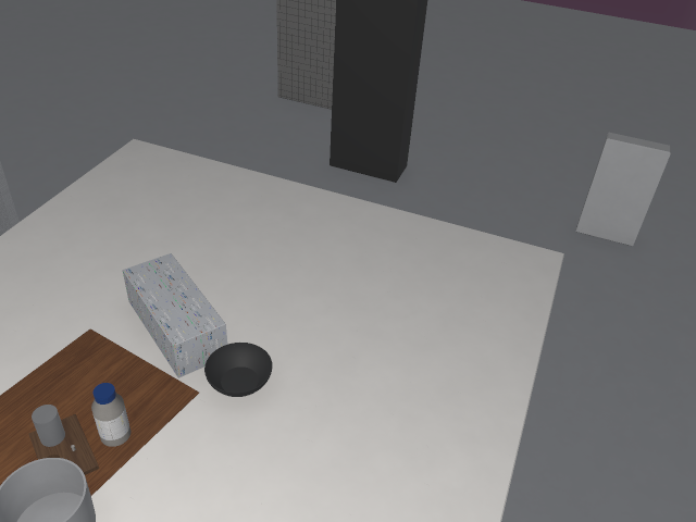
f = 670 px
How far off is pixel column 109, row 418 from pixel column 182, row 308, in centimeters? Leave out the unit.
23.4
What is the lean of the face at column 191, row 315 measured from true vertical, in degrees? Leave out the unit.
90
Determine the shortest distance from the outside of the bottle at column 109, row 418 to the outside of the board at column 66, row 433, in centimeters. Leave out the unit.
1.8
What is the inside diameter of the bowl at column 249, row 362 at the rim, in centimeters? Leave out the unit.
10.8
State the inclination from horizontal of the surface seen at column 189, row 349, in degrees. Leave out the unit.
90
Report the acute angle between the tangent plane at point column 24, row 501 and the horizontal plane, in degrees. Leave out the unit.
86
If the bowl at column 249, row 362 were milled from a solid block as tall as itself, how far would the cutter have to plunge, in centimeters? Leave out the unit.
3.5
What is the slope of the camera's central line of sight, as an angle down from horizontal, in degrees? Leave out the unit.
39
